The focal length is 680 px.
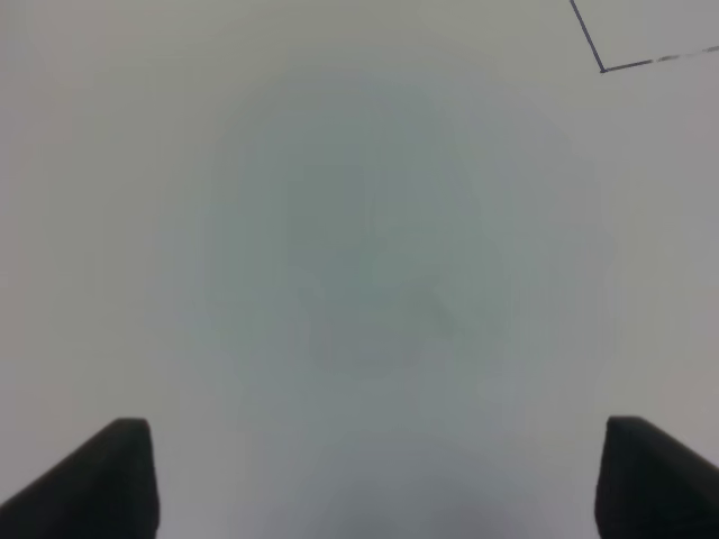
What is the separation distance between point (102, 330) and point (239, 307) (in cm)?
8.5

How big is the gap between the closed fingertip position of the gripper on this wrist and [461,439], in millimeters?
273

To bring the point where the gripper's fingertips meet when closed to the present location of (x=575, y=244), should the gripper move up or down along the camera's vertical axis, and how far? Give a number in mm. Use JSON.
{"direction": "up", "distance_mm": 49}

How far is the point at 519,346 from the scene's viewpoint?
404 mm

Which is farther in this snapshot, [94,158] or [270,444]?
[94,158]

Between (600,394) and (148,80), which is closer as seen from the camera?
(600,394)

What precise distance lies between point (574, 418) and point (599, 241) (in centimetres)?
11.3

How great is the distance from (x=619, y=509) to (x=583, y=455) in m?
0.280

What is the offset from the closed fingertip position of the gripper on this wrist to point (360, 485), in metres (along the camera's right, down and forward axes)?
(-0.007, 0.087, 0.255)

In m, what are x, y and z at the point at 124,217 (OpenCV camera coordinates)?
(-0.161, -0.038, 0.457)

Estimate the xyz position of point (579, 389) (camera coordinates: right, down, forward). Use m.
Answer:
(0.122, 0.066, 0.392)

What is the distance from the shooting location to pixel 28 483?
0.390m

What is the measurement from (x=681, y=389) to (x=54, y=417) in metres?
0.362

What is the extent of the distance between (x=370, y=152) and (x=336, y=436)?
0.192 meters

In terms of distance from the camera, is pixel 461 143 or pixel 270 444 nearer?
pixel 270 444

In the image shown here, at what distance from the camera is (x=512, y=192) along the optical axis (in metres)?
0.446

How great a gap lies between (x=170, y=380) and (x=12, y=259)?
5.51 inches

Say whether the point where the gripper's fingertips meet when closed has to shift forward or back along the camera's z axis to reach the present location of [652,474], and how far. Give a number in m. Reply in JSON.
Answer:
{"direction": "back", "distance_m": 0.020}

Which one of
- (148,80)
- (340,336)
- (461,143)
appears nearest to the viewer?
(340,336)

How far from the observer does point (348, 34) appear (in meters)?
0.506

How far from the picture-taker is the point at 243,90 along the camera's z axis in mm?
492

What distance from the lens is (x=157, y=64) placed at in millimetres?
506

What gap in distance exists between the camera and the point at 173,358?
1.361ft

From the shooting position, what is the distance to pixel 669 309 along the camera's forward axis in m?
0.408

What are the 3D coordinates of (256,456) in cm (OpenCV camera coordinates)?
(-6.2, 10.4, 38.8)

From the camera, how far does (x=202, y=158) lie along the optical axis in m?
0.471

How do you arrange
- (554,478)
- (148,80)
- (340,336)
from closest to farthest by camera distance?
(554,478) → (340,336) → (148,80)
